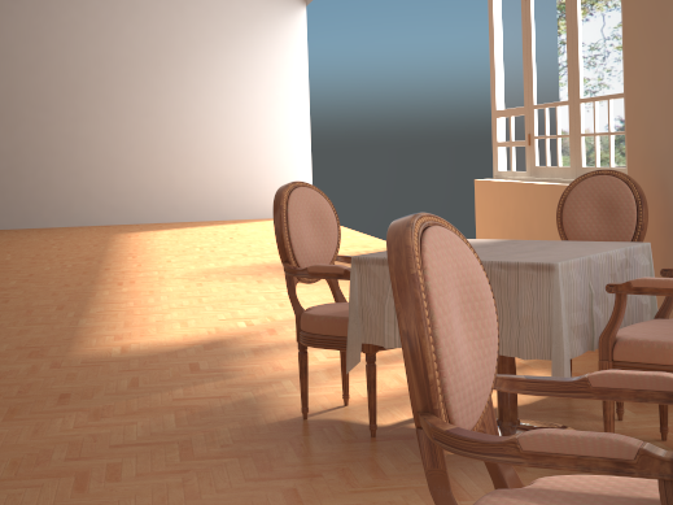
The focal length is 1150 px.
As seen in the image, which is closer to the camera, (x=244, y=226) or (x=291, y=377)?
(x=291, y=377)

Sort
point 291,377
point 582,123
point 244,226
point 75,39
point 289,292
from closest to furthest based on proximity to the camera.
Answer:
point 289,292 → point 291,377 → point 582,123 → point 244,226 → point 75,39

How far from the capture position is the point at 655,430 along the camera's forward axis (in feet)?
14.0

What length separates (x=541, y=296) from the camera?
363cm

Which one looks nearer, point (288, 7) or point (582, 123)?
point (582, 123)

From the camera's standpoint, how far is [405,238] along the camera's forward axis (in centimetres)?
192

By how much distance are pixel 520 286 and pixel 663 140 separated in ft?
4.90

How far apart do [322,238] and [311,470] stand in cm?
114

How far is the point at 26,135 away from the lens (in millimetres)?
18085

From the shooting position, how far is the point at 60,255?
1283cm

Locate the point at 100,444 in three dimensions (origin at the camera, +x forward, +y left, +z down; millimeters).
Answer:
(4242, 870, 705)

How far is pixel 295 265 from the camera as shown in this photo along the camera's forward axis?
454 centimetres

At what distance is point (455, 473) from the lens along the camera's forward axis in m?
3.77

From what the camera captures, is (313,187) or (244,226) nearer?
(313,187)

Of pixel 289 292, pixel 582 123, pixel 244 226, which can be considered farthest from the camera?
pixel 244 226

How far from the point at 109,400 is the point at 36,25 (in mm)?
14171

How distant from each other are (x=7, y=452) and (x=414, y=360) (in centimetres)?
272

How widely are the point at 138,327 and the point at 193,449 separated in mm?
3083

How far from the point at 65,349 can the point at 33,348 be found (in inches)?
8.5

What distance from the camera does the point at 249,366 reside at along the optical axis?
18.8 ft

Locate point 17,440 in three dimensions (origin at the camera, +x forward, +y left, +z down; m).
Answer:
(4.33, 1.20, 0.71)

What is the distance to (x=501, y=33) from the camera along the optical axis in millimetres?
8458

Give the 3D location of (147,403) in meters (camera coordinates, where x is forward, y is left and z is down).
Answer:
(4.94, 0.81, 0.64)
